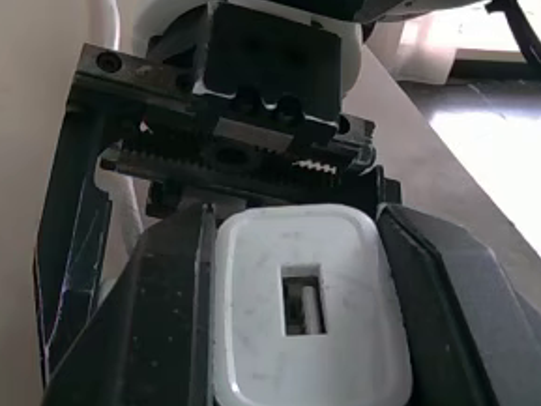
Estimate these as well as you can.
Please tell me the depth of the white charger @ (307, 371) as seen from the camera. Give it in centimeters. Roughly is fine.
8 cm
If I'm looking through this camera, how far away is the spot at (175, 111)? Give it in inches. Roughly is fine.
7 in
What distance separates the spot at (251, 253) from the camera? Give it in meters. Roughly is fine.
0.09 m
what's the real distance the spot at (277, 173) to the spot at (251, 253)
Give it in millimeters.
101 mm
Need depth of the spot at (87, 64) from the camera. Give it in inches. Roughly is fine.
6 in
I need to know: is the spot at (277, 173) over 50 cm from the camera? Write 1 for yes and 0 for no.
0
